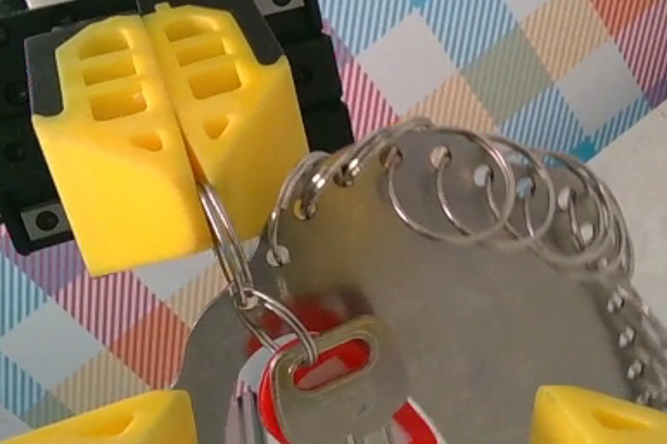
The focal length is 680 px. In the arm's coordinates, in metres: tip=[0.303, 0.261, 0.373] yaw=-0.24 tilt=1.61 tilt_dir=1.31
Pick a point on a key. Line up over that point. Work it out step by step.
Key: pixel (332, 389)
Spot straight below the gripper: below the picture
Gap right in the picture ≈ -0.018 m
Gap up in the picture ≈ 0.034 m
Picture right, in the arm's axes = (cos(yaw), sin(yaw)) = (cos(-0.24), sin(-0.24)) = (0.971, -0.238)
Picture up, in the arm's axes = (-sin(yaw), cos(yaw)) = (0.238, 0.971)
Move = gap right · picture right + gap up · picture up = -0.018 · (0.971, -0.238) + 0.034 · (0.238, 0.971) = (-0.009, 0.037) m
New position = tip + move = (0.303, 0.261) + (-0.009, 0.037) = (0.294, 0.298) m
Distance to move = √((-0.009)² + 0.037²) = 0.038 m
Lined up to begin with (within 0.02 m)? 0.038 ≥ 0.02, so no
